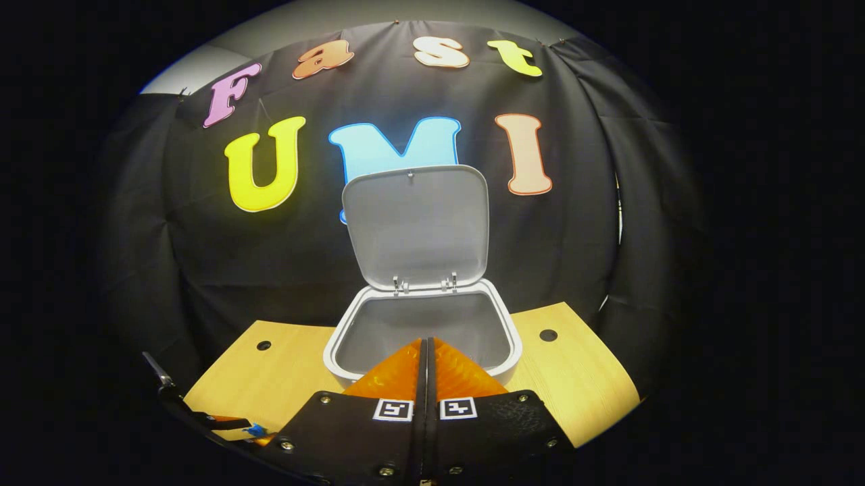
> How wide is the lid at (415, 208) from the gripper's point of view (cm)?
18.8 centimeters
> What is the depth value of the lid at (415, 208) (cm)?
26.7 centimeters
